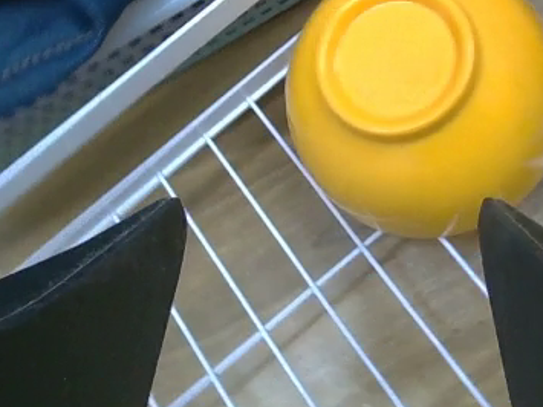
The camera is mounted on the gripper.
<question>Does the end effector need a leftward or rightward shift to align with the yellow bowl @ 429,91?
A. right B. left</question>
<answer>A</answer>
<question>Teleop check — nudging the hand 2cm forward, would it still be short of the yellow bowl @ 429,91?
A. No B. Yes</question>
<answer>B</answer>
